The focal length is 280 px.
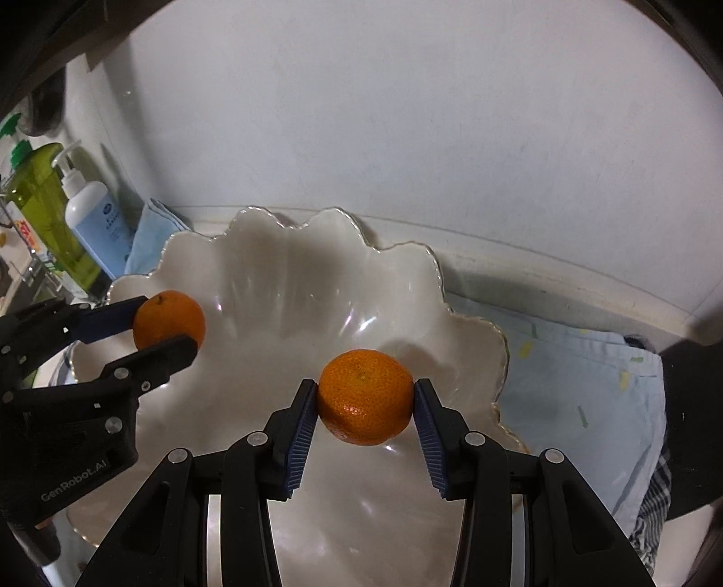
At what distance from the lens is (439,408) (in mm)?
95

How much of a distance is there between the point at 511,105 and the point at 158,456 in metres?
0.302

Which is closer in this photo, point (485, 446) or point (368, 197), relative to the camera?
point (485, 446)

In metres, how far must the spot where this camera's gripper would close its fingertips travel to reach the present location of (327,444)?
0.054

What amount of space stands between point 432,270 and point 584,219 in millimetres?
109

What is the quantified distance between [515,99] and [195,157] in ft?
0.713

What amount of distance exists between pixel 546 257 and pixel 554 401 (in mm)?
100

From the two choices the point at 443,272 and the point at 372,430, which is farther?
the point at 443,272

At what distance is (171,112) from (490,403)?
0.272m

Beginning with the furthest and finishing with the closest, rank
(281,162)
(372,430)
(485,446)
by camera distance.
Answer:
(281,162), (372,430), (485,446)

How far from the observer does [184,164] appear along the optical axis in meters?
0.169

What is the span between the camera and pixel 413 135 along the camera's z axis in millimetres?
125

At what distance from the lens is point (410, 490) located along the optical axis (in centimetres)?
12.3

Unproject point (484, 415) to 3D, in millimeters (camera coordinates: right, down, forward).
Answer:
(53, 47, 111)

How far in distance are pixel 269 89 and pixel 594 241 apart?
0.223m

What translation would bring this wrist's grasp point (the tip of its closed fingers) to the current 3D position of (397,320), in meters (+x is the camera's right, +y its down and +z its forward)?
(0.017, -0.031, 0.029)

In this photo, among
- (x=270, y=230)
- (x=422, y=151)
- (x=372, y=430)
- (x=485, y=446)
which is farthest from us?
(x=270, y=230)

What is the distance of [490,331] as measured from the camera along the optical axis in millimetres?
120

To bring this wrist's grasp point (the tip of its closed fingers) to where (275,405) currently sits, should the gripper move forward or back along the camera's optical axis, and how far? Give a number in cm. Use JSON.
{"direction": "forward", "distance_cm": 3.7}

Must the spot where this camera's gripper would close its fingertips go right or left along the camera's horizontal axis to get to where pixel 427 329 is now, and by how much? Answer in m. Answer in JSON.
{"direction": "right", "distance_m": 0.032}

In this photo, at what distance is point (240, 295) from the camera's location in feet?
0.634

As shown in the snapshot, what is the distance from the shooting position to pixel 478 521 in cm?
4.6

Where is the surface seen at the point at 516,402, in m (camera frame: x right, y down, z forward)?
(0.100, 0.061, 0.159)

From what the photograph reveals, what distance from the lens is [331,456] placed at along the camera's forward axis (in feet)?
0.485

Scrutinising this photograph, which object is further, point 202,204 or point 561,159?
point 202,204

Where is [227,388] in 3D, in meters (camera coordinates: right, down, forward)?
(-0.096, 0.054, 0.172)

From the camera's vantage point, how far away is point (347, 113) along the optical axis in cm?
12.2
